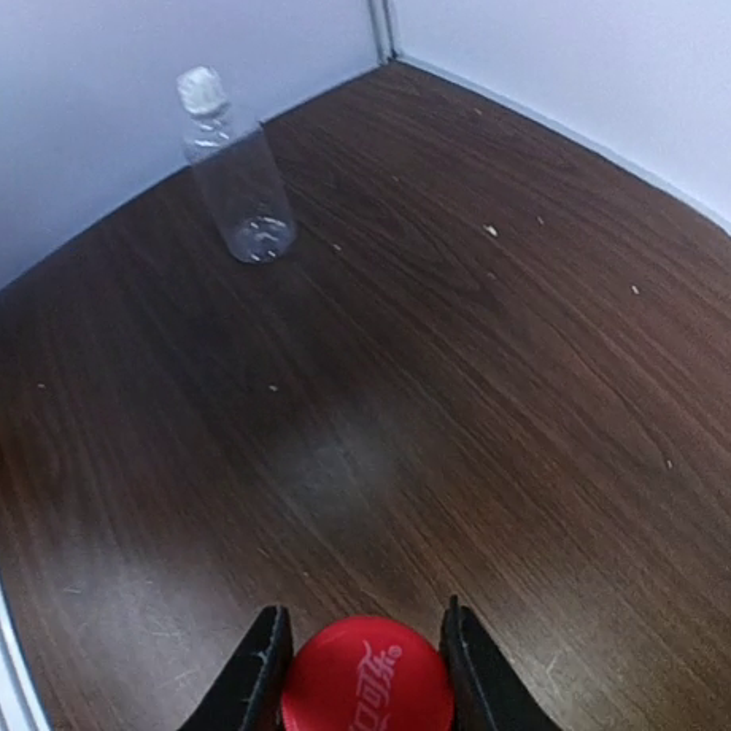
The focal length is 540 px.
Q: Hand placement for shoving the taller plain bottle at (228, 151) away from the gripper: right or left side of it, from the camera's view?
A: Right
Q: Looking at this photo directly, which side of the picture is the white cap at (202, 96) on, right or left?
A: Left
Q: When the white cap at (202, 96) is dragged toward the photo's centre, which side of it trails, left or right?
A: Left
